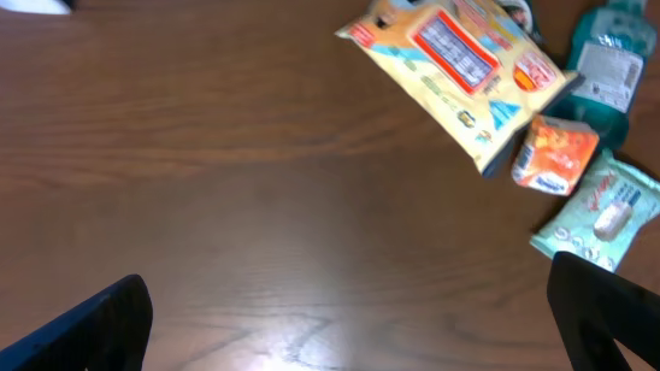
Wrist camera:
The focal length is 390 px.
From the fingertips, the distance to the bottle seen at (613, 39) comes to 429 mm.
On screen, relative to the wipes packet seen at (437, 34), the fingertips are lower.
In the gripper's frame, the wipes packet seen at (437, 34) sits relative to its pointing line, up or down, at 16 mm up.
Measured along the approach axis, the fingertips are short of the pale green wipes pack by 258 mm.
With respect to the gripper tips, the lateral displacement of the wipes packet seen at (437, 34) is 100 mm to the right.
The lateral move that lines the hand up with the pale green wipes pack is 279 mm to the right.
